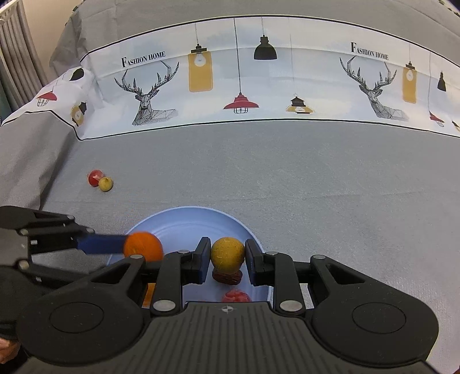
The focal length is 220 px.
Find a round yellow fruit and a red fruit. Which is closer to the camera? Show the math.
Round yellow fruit: pixel (227, 251), depth ≈ 13.6 cm
Red fruit: pixel (233, 295), depth ≈ 20.0 cm
Depths: 13.6 < 20.0
Answer: round yellow fruit
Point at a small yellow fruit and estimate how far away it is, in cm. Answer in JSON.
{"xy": [106, 183], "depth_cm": 34.3}
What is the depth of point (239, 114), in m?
0.456
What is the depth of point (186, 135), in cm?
42.6
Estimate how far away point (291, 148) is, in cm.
36.5
